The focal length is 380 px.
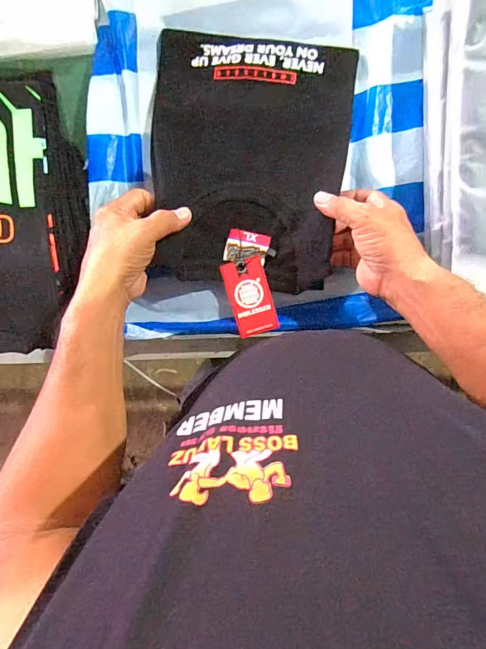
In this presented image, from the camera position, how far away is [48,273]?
0.402 metres

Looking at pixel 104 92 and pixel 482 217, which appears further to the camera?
pixel 104 92

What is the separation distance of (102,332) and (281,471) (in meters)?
0.237

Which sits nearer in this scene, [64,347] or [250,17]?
[64,347]

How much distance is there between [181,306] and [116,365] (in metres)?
0.120

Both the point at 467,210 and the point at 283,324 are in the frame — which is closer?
the point at 467,210

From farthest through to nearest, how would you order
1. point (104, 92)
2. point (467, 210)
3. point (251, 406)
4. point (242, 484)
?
point (104, 92), point (467, 210), point (251, 406), point (242, 484)

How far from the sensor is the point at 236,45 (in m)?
0.427

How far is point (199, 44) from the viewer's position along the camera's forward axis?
43.5 cm

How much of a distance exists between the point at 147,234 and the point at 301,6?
0.325 meters

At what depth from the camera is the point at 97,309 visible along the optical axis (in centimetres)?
36.0

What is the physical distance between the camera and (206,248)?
45.6 cm

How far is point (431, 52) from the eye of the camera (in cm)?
42.4

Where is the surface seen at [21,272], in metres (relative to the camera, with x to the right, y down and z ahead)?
(-0.233, -0.054, 0.400)

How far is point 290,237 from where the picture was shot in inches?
17.40

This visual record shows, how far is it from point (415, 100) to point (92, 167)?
0.385 meters

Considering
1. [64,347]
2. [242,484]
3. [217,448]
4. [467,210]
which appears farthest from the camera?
[467,210]

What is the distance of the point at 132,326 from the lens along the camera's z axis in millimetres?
447

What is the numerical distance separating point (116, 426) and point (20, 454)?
0.276 feet

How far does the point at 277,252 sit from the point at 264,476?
0.295 meters

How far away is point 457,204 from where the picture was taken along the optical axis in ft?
1.311

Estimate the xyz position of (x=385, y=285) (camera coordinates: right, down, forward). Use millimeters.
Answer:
(143, -39, 381)

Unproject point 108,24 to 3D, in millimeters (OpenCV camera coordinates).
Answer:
(-151, -336, 426)
